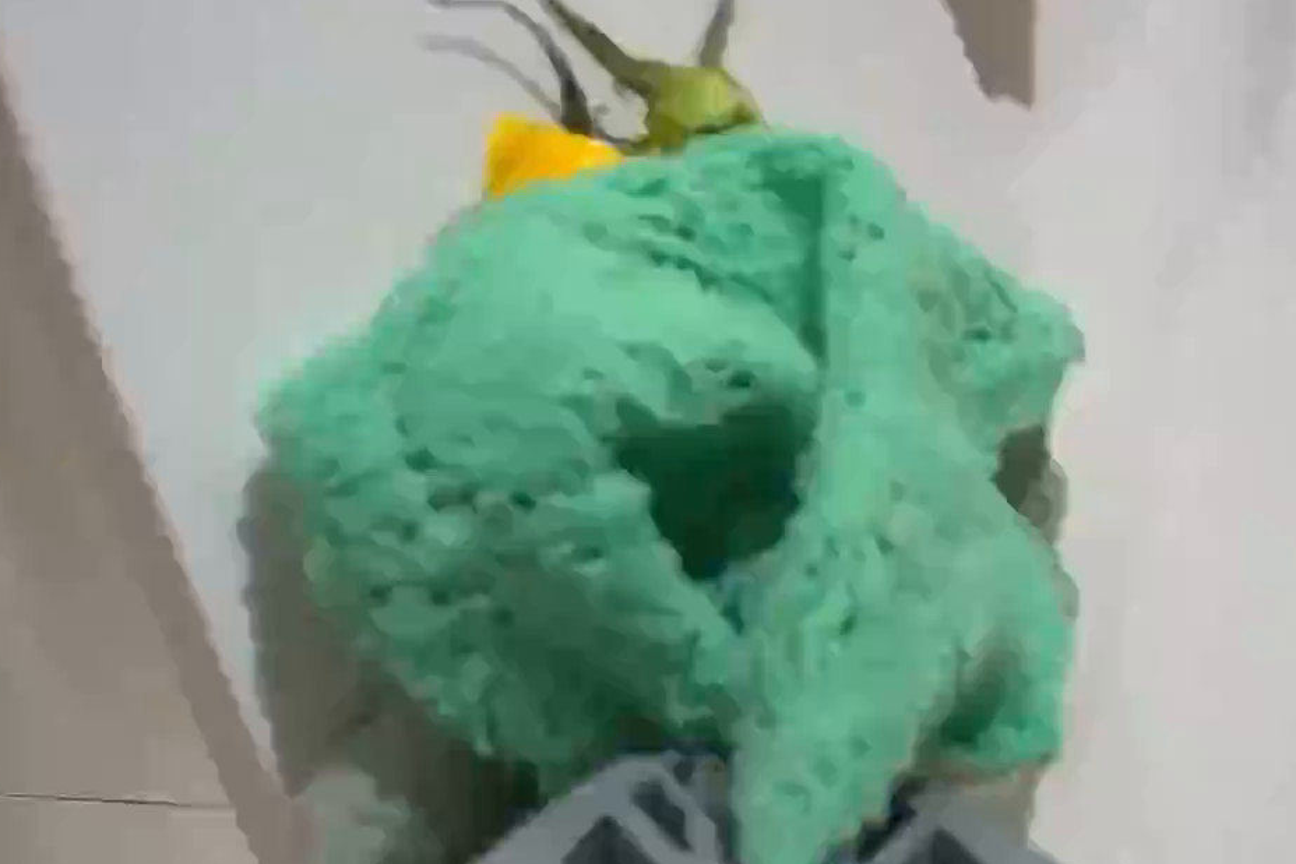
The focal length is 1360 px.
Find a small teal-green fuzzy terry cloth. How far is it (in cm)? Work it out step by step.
Location: (650, 464)
Edge pixels: (465, 215), (986, 770)
Size in the image = sqrt((986 - 465)**2 + (770 - 215)**2) = 761 px
Actual size ~ 6.3 cm
Distance from the camera = focal length * actual size / size in the image = 1360 * 6.3 / 761 = 11.3 cm
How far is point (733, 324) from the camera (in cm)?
10.5
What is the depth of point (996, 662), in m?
0.107
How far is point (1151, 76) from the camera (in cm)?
25.0
